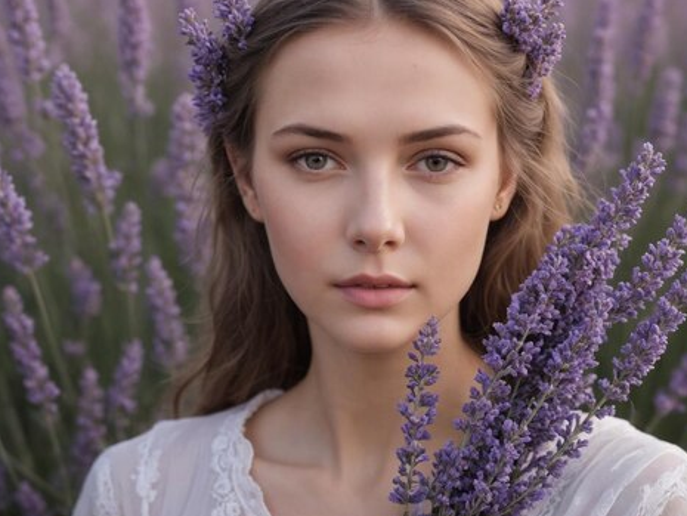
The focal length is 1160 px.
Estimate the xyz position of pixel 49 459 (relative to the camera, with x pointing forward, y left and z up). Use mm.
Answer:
(2754, 692, -473)

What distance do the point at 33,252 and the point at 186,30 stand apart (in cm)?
61

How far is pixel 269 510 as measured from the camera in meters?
1.91

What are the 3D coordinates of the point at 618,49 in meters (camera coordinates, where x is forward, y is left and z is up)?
(4.25, -1.01, 0.77)

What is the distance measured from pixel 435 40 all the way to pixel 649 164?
0.39 metres

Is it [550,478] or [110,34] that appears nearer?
[550,478]

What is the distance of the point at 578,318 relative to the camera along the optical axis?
1448mm

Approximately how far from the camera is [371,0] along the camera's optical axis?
1.71 m

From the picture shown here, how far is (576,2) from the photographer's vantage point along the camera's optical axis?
4814 millimetres

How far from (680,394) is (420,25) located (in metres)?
0.95

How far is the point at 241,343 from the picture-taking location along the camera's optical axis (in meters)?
2.18

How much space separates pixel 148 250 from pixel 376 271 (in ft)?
5.42

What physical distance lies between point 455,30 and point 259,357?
2.51 ft

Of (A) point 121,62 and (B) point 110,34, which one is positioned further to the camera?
(B) point 110,34

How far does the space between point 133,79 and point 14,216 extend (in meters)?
0.68

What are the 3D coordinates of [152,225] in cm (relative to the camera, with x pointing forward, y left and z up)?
(330, 54, 9)

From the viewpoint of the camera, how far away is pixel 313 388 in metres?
2.00

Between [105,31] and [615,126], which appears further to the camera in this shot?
[105,31]

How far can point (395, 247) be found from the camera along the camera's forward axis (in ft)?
5.21

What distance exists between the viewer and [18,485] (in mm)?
2256

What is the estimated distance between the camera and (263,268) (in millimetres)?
2142

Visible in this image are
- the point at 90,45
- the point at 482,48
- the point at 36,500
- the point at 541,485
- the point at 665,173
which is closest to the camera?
the point at 541,485

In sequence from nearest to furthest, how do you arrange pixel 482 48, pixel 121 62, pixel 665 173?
pixel 482 48 → pixel 121 62 → pixel 665 173
